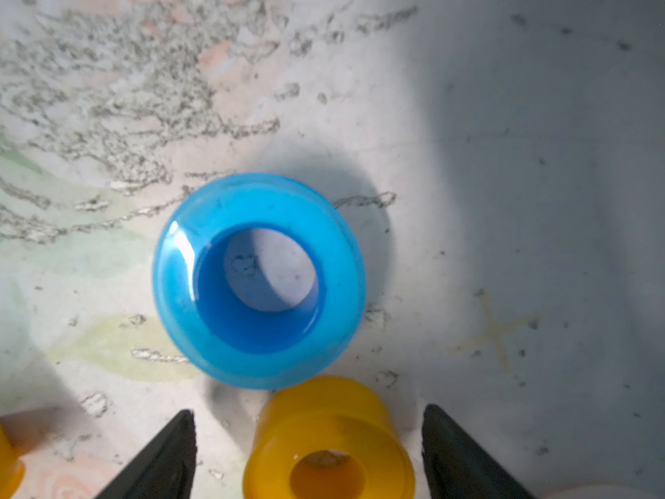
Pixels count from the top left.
Quick one: is the blue spool leftward of the tool tip?
=> yes
Find the distance between the blue spool and the camera. No need to be exact. Don't use digits.
=> eight centimetres
How should the TCP move vertically in its camera image, up or down, to point straight at the blue spool?
=> up
